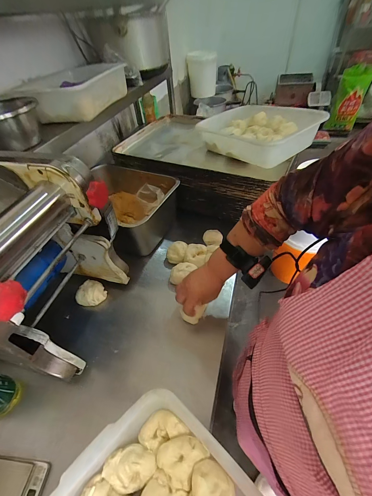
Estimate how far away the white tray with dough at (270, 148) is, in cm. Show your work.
Edge pixels: (195, 127), (315, 137)
Physical size ~ 38.6 cm
Size in pixels = sqrt((315 - 195)**2 + (137 - 127)**2) = 120 px
Focal length ~ 220 px
Depth = focal length * physical size / size in pixels = 220 * 38.6 / 120 = 70.8 cm
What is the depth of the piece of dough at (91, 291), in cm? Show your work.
Edge pixels: (75, 294), (107, 294)
Physical size ~ 8.5 cm
Size in pixels = 107 - 75 = 32 px
Depth = focal length * physical size / size in pixels = 220 * 8.5 / 32 = 58.4 cm
